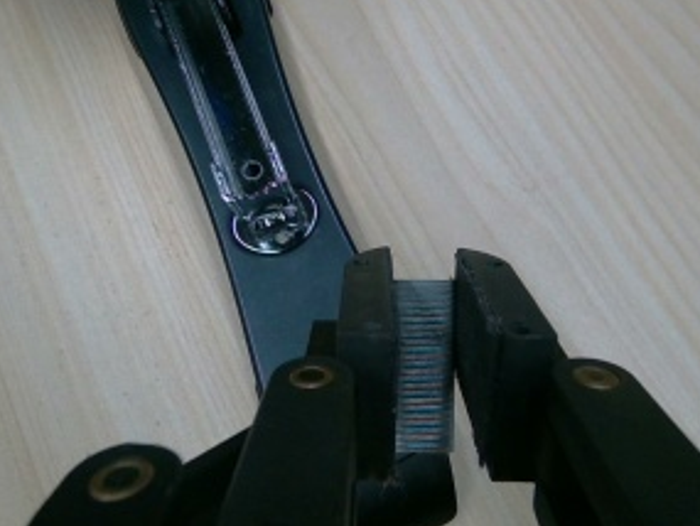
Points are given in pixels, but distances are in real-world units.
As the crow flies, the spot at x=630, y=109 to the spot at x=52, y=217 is 21.6 cm.
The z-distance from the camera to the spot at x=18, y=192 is 19.9 cm.
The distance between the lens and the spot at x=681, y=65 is 19.7 cm.
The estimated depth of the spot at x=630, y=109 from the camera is 19.4 cm.
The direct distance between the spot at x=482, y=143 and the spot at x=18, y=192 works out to 17.0 cm.
